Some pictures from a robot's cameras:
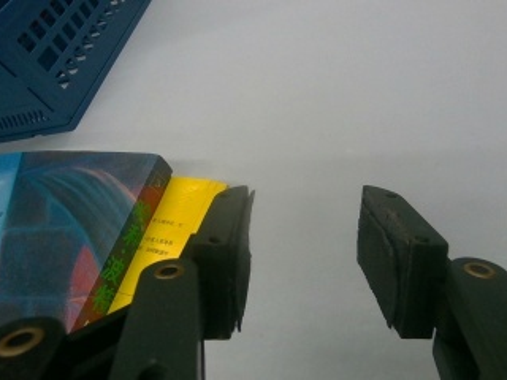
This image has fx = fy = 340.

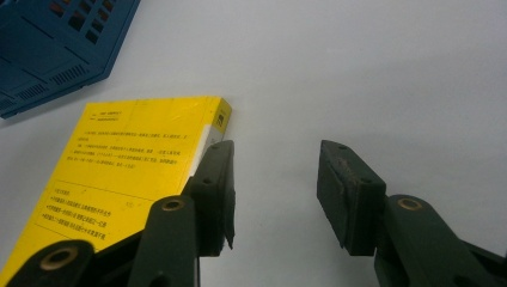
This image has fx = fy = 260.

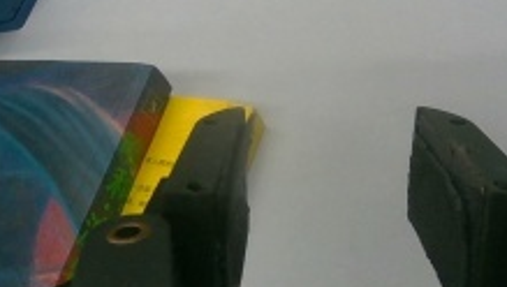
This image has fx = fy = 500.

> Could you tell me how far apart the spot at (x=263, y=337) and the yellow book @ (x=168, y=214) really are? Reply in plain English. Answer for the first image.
Going straight from the spot at (x=263, y=337) to the yellow book @ (x=168, y=214) covers 8.3 centimeters.
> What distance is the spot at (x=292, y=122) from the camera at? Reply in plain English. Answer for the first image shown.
From where the picture was taken, the spot at (x=292, y=122) is about 22.4 centimeters away.
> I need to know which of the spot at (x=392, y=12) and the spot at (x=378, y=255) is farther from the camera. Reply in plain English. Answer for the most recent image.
For the spot at (x=392, y=12) versus the spot at (x=378, y=255), the deeper object is the spot at (x=392, y=12).
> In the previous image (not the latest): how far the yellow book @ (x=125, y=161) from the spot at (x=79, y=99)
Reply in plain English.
The distance of the yellow book @ (x=125, y=161) from the spot at (x=79, y=99) is about 17.9 centimeters.
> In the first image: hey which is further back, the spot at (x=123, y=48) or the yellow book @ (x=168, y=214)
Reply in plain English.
Of the spot at (x=123, y=48) and the yellow book @ (x=168, y=214), the one farther from the camera is the spot at (x=123, y=48).
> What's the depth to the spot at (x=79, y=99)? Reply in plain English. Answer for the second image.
In camera coordinates, the spot at (x=79, y=99) has a depth of 29.3 centimeters.
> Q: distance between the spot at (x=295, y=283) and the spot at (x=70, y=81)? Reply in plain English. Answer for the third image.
The spot at (x=295, y=283) and the spot at (x=70, y=81) are 11.8 centimeters apart.
